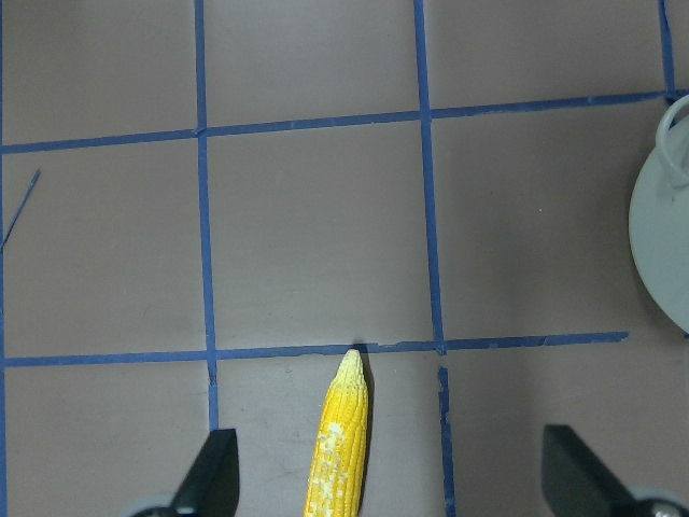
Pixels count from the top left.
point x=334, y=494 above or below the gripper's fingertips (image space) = Below
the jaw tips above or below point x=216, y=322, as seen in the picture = Below
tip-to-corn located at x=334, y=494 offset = Left by 2.5 centimetres, down by 19.4 centimetres and forward by 28.9 centimetres
